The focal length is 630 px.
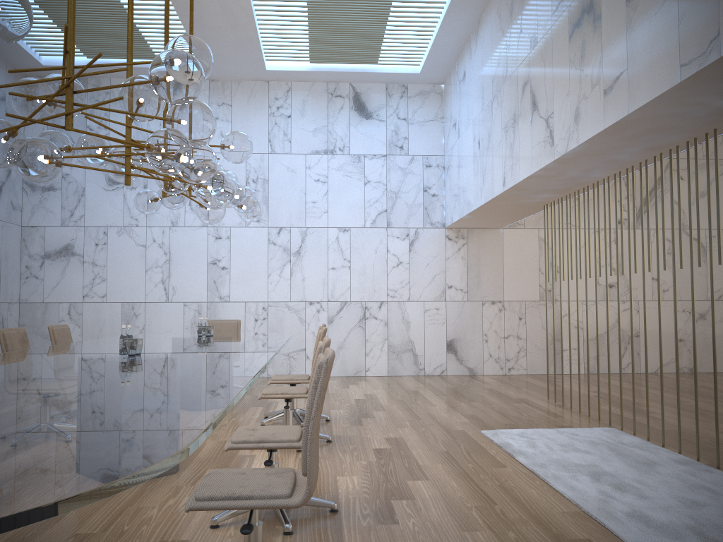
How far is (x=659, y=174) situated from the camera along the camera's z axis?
10996mm

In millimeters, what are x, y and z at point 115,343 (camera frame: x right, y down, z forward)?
(-2338, 688, 5950)

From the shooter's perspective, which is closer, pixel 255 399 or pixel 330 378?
pixel 255 399

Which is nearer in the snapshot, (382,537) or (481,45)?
(382,537)

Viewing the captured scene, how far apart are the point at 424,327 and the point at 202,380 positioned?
786 cm

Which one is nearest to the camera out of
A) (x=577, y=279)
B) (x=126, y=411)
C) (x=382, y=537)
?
(x=126, y=411)

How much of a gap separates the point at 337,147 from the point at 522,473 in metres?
7.34

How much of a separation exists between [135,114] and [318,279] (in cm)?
706

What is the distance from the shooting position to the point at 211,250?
10.4m

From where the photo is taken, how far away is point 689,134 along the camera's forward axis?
15.9 ft

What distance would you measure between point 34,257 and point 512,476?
882 cm

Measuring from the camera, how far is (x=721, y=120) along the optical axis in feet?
14.7

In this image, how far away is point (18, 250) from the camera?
10.1 metres

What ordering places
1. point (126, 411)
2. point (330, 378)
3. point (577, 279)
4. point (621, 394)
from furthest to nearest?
point (330, 378), point (577, 279), point (621, 394), point (126, 411)

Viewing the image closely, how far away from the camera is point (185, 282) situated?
34.0 ft

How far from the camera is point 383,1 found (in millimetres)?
8059

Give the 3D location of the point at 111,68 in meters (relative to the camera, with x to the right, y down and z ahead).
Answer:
(-4.01, -3.25, 10.02)

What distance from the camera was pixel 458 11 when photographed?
814 centimetres

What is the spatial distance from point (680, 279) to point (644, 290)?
6.22m

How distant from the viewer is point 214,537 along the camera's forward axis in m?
3.21

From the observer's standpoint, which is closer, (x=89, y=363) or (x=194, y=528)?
(x=194, y=528)

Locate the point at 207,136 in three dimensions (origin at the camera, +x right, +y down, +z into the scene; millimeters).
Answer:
(-877, -768, 3577)

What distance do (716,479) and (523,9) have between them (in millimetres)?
4841
